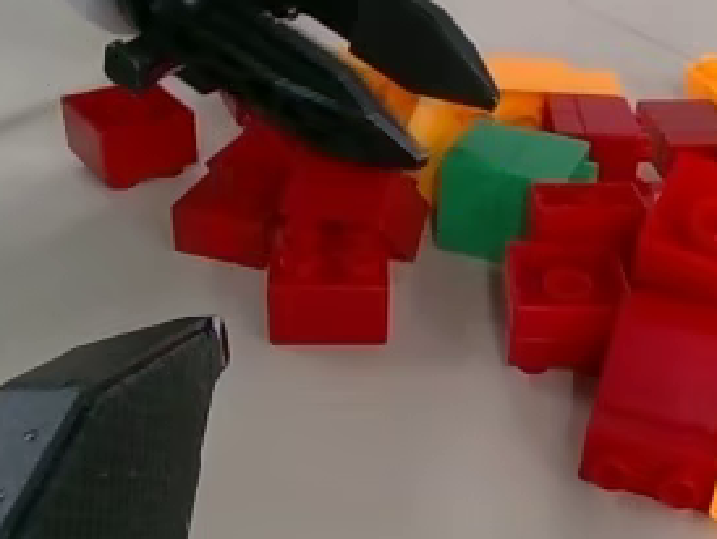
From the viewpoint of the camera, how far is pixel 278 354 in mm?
273

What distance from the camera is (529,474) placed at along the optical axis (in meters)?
0.23

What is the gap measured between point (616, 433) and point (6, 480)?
0.570ft

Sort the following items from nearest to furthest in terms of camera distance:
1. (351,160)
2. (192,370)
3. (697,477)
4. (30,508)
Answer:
(30,508)
(192,370)
(697,477)
(351,160)

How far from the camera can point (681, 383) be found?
0.23m

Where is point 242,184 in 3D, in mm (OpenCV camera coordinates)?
(-32, -25, 308)

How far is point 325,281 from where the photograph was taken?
0.27 metres

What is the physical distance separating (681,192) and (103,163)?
17.7 cm

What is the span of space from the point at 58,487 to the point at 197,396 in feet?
0.09

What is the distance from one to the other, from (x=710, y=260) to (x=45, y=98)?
0.26 m

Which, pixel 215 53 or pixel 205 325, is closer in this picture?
pixel 205 325

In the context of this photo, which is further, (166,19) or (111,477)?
(166,19)

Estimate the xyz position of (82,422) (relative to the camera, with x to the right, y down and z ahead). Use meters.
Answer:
(-0.019, 0.011, 0.075)

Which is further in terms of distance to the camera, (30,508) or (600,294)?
(600,294)

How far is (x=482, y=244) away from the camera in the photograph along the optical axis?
30.6cm

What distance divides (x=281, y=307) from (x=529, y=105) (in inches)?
4.77

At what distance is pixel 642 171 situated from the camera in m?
0.34

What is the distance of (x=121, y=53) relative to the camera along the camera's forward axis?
29.6 centimetres

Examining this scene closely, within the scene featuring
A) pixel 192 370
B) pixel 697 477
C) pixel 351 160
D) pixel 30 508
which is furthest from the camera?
pixel 351 160

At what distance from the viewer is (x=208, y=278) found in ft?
0.98

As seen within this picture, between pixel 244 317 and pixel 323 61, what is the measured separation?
72mm

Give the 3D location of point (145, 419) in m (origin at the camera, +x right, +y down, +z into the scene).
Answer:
(-0.017, 0.012, 0.085)

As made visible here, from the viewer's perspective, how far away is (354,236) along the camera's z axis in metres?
0.28
